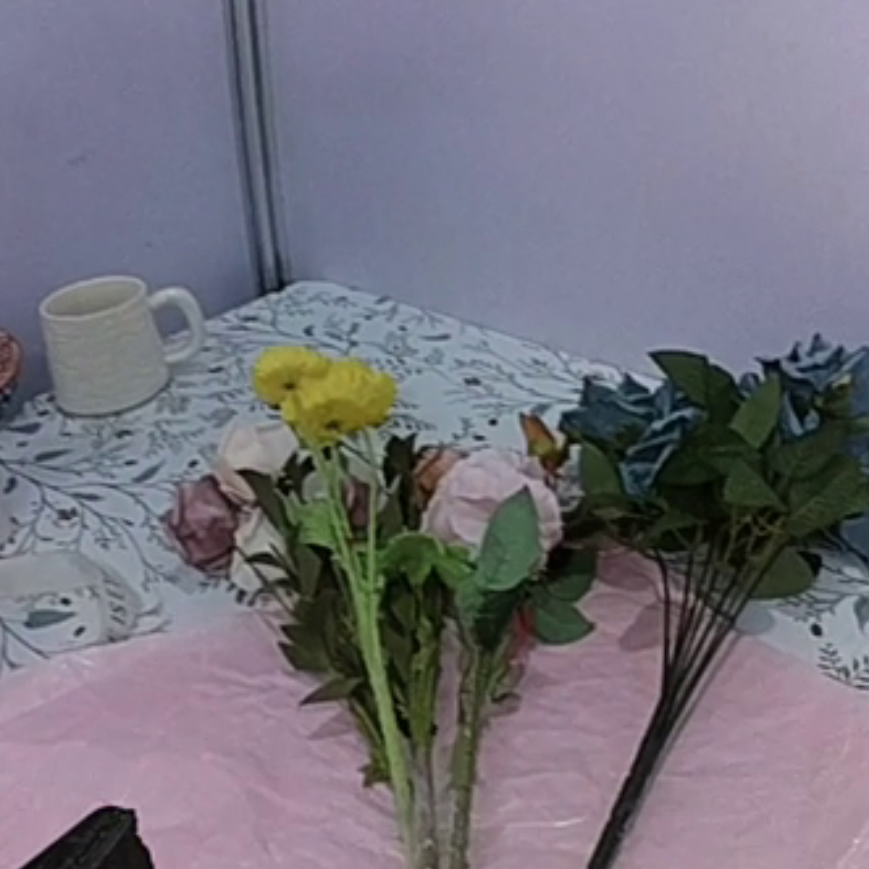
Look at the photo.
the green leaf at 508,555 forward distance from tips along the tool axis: 11.4 in
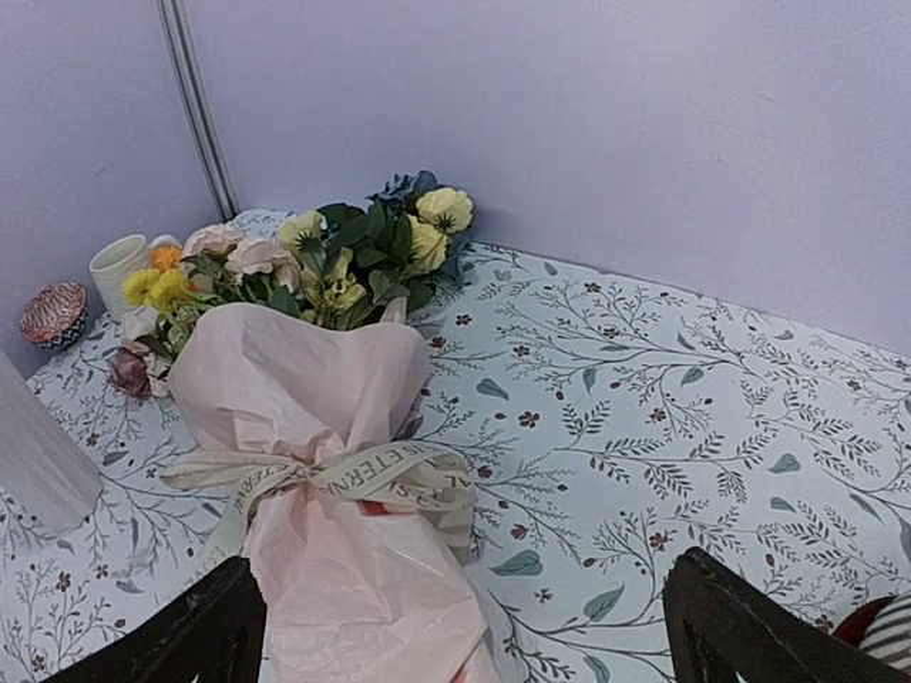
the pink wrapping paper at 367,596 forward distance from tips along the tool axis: 3.9 in
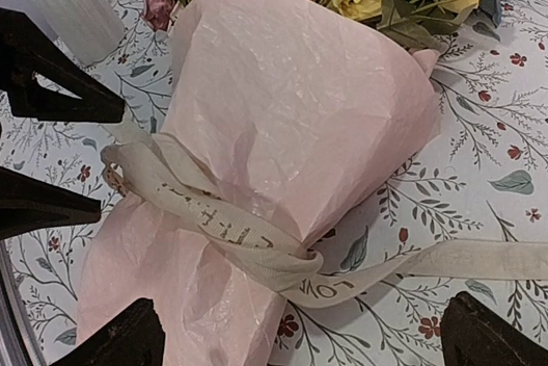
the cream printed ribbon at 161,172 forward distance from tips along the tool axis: 3.1 in
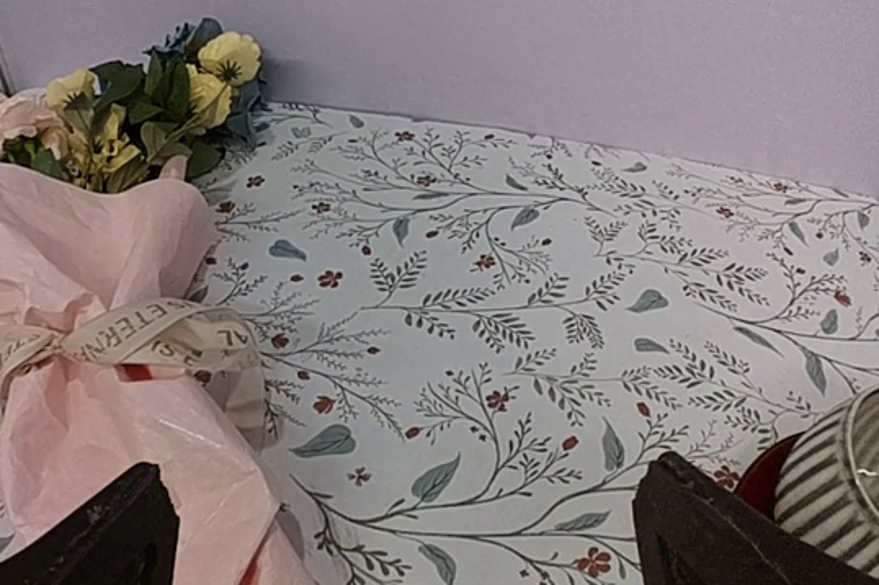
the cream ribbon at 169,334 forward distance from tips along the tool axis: 5.4 in
